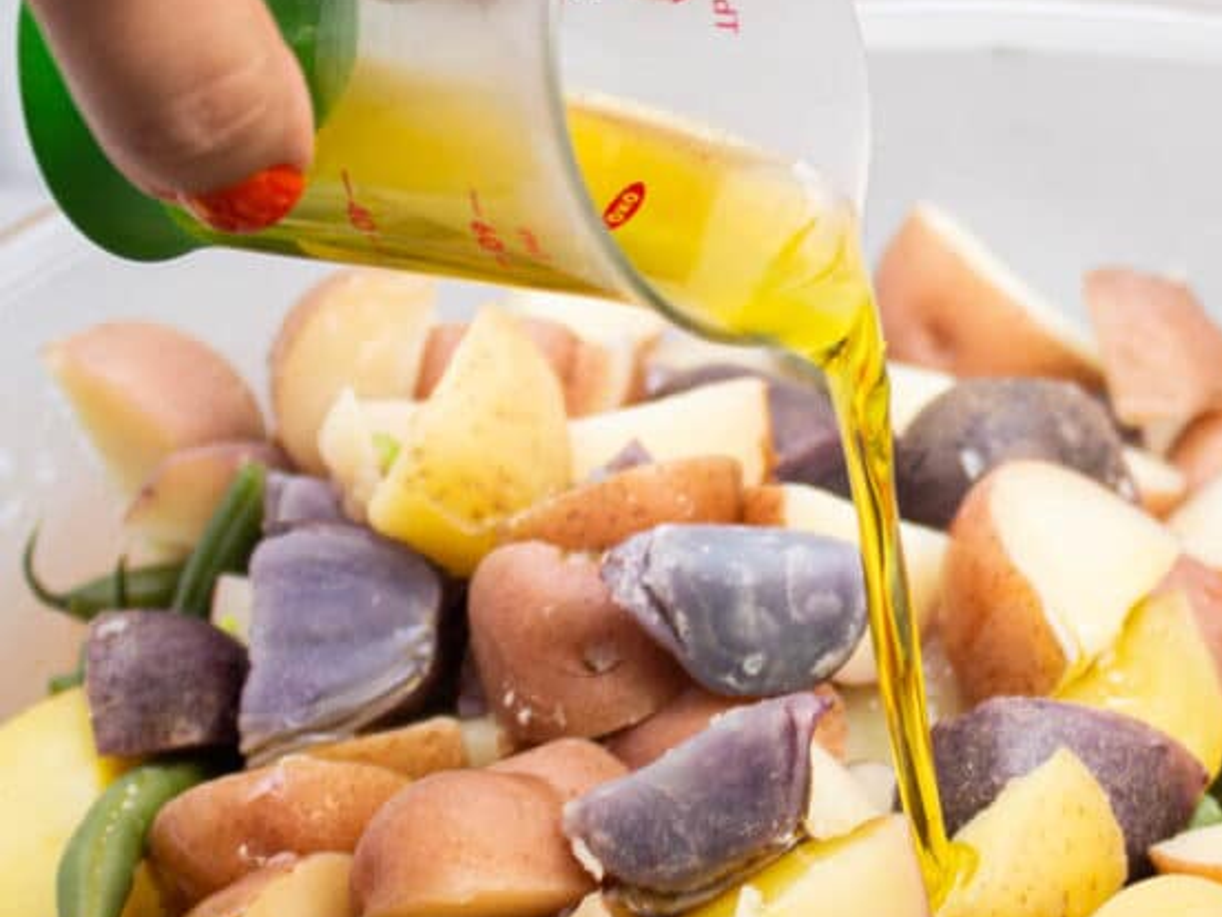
Query: Could you check if the purple potato at [1094, 743] is closer to the camera than 9 in? Yes or no?
Result: No.
Query: Compute the norm of the vector from the yellow potato at [1023, 882] to the purple potato at [1094, 743]. Tell me briefly.
Result: ~1.2 in
Query: Work out whether pixel [663, 134] or pixel [43, 377] is the more distant one. Tell me briefly.
Result: Pixel [43, 377] is the more distant one.
